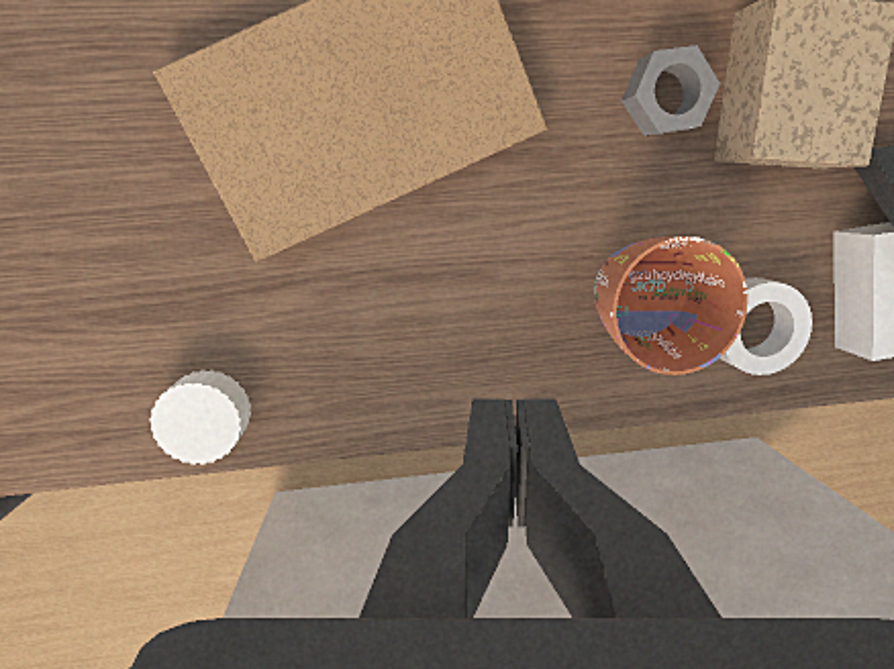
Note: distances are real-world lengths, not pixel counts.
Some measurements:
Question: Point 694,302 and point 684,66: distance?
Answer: Around 12.2 cm

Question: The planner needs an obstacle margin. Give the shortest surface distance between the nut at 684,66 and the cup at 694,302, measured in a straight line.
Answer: Around 5.3 cm

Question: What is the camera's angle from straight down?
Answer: Around 14°

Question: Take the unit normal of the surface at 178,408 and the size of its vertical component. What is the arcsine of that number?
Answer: Around 90°

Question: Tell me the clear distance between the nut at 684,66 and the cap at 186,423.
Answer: Around 25.6 cm

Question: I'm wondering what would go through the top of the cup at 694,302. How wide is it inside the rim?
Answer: Around 6.4 cm

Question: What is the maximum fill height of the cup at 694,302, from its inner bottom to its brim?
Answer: Around 4.9 cm

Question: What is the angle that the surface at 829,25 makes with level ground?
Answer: Around 0°

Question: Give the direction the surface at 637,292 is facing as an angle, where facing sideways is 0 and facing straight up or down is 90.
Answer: Around 90°

